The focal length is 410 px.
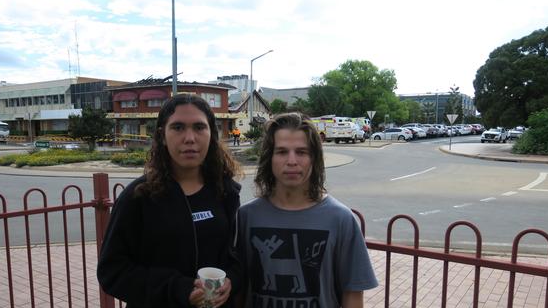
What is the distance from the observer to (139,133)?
44408 millimetres

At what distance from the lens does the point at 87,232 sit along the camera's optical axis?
287 inches

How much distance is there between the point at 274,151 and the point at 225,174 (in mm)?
291

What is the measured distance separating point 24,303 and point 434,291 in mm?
4450

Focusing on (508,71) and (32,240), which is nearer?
(32,240)

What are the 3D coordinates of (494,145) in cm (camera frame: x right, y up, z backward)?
(1887, 72, -3505)

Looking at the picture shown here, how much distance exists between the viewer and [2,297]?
14.8ft

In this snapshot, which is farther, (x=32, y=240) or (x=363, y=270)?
(x=32, y=240)

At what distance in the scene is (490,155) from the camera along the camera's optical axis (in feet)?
79.5

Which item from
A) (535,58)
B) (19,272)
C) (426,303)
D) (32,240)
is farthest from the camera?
(535,58)

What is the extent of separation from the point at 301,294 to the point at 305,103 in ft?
191

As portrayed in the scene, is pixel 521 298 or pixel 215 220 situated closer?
pixel 215 220

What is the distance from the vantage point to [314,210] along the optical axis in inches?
70.7

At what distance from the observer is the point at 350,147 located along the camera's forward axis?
33366 mm

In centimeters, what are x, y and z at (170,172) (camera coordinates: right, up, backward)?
(-47, -8, -186)

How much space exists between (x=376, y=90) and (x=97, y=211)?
2574 inches

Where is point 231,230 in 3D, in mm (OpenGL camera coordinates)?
(-194, -349, -1875)

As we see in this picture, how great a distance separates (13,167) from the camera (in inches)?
745

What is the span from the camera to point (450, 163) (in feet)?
65.9

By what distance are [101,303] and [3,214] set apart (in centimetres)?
99

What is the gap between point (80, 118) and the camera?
79.0ft

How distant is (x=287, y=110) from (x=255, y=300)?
91 centimetres

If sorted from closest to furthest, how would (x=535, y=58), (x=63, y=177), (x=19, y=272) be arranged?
(x=19, y=272)
(x=63, y=177)
(x=535, y=58)
